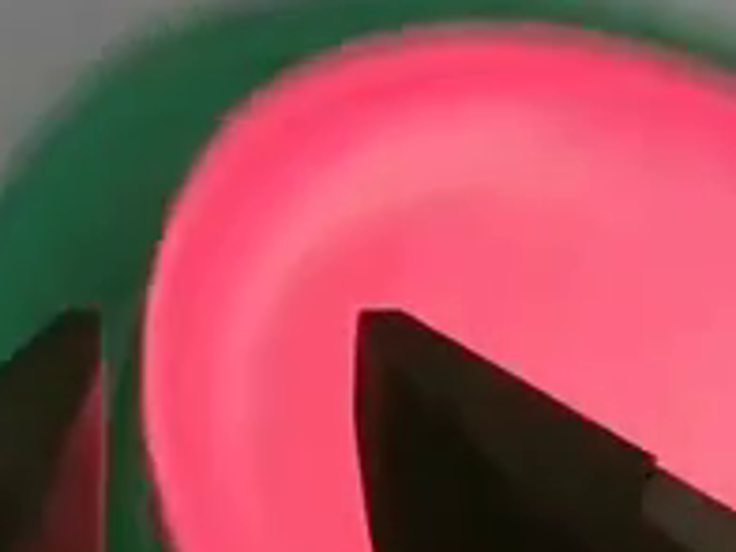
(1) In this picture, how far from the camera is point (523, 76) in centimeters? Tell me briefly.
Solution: The camera is 27.7 centimetres from point (523, 76).
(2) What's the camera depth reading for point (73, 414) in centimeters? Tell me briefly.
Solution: Its depth is about 8.2 centimetres.
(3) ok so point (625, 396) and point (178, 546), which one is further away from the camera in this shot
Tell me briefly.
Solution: The farther one is point (625, 396).
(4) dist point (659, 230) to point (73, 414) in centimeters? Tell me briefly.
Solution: Just about 22.1 centimetres.
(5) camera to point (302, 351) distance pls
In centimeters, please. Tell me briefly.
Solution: The depth is 23.5 centimetres.
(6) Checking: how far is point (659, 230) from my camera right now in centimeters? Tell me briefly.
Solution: It's roughly 28.5 centimetres from the lens.
